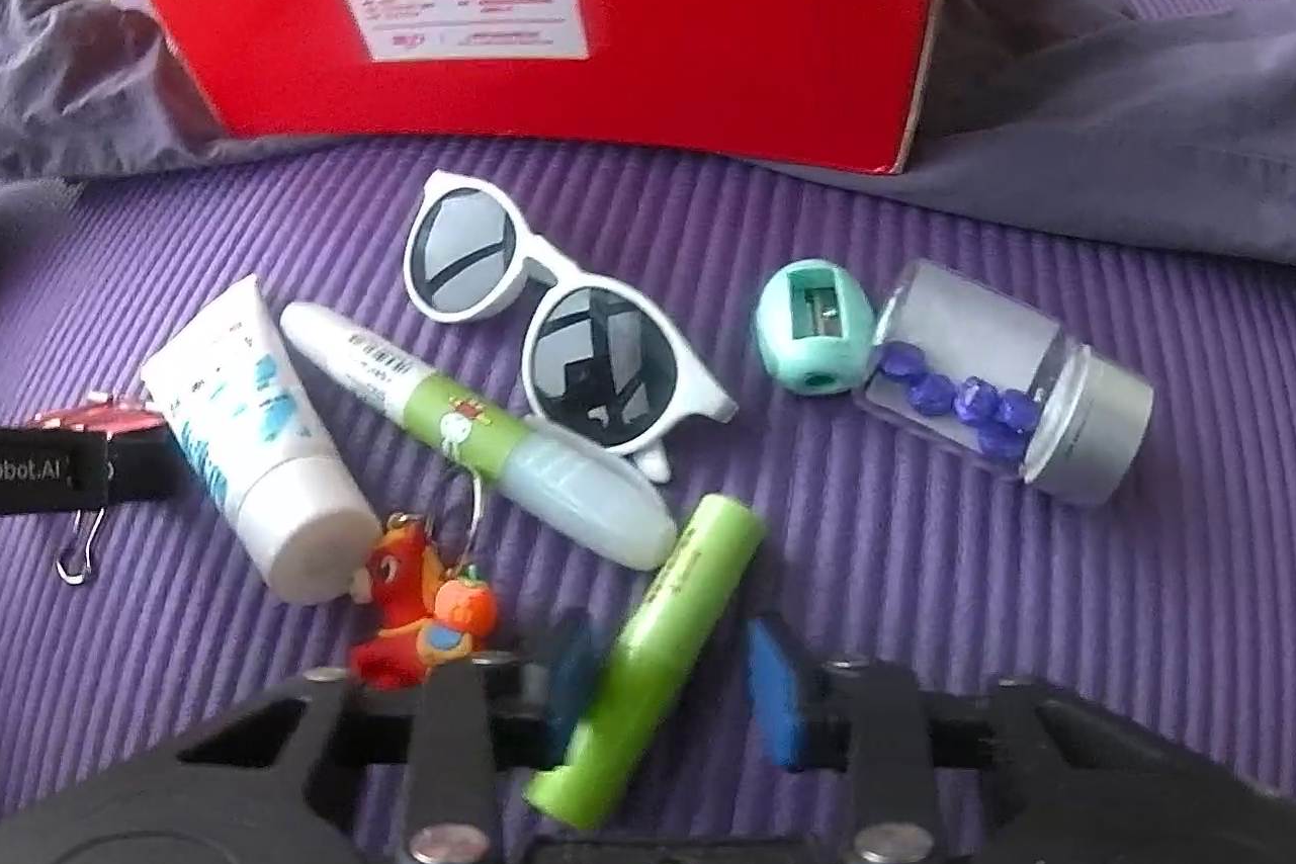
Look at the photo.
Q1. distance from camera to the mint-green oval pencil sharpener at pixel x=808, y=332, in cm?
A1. 19.1

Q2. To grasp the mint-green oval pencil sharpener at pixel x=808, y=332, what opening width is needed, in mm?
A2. 32

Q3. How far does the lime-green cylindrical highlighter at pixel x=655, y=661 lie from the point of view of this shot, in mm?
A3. 152

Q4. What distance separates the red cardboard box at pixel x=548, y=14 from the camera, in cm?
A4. 19.5

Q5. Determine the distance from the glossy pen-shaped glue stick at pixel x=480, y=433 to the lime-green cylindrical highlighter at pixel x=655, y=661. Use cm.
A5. 7.1

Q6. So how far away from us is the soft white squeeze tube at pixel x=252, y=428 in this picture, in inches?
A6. 6.9

